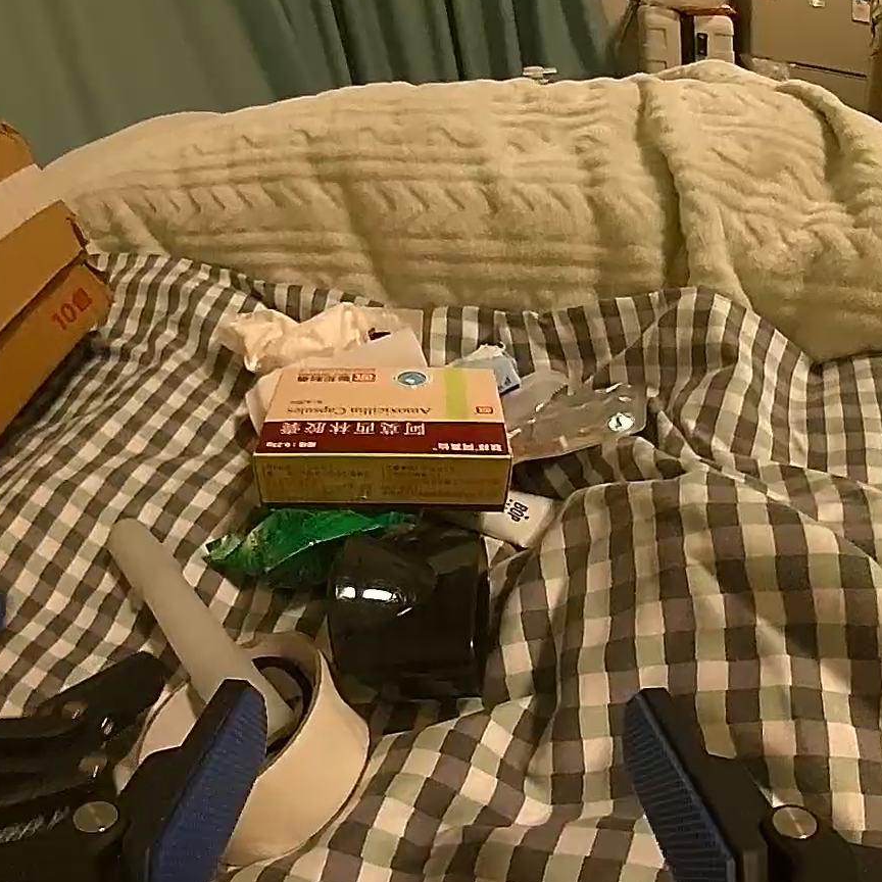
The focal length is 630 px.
### Which horizontal direction should the green packet be moved so that it is in the centre of the image, not off to one side?
Options: left | right
right

### Is the white tube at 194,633 found to the left or right of the cardboard box at 342,435 in this wrist-cam image?
Options: left | right
left

### With respect to the picture, does the cardboard box at 342,435 head down or up to reach the white tube?
Options: down | up
down

